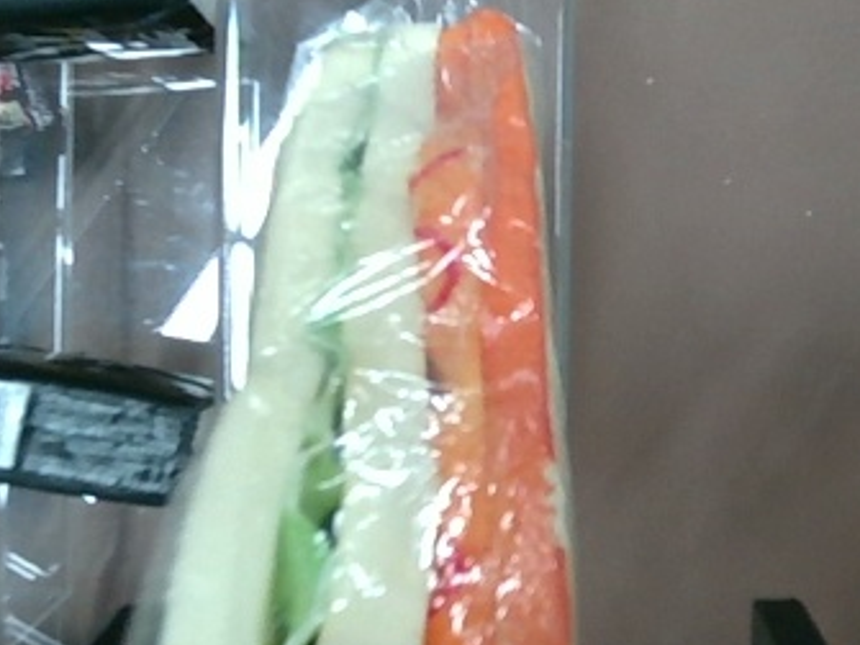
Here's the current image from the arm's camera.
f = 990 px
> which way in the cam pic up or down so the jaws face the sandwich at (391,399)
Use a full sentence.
Going by the hand-eye camera, the hand must shift toward the sandwich at (391,399) up.
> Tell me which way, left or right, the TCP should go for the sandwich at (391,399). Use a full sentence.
The side of the gripper that the sandwich at (391,399) is on is the left.
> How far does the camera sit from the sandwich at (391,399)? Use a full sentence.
By my estimate, the sandwich at (391,399) is 14.3 centimetres from the camera.
